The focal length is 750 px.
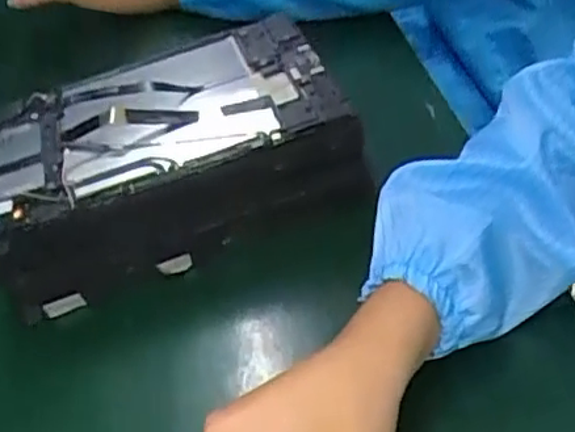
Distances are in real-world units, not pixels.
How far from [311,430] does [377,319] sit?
2.57 inches

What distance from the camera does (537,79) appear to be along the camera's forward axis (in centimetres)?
41.9

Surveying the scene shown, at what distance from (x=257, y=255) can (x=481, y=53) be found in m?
0.382

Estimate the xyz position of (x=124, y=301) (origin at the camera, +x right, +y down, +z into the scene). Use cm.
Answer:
(-10.7, 5.6, 49.2)

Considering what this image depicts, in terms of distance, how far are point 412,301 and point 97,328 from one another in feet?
0.771

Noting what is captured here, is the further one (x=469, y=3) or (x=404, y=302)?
(x=469, y=3)

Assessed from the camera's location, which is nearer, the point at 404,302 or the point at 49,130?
the point at 404,302

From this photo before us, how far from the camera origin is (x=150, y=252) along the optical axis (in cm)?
47.4

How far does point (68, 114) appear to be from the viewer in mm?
509

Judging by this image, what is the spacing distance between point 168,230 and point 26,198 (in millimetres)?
87

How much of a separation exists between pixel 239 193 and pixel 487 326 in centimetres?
16.5

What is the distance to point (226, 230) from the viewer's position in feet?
1.567

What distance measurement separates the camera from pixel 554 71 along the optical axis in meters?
0.417

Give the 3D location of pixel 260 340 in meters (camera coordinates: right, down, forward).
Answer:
(-0.016, 0.073, 0.441)

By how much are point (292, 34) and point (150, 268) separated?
186 mm

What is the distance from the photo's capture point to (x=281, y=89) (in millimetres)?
488

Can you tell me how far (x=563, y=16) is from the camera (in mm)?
795

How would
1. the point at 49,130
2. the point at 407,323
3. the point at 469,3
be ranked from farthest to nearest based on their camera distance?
1. the point at 469,3
2. the point at 49,130
3. the point at 407,323

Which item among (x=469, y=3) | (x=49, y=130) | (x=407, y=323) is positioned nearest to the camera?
(x=407, y=323)

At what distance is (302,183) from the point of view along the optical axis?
46.5cm

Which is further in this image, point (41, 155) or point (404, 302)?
point (41, 155)

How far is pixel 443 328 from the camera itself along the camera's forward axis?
14.52 inches

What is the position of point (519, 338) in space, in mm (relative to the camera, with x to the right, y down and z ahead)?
(125, 66, 408)
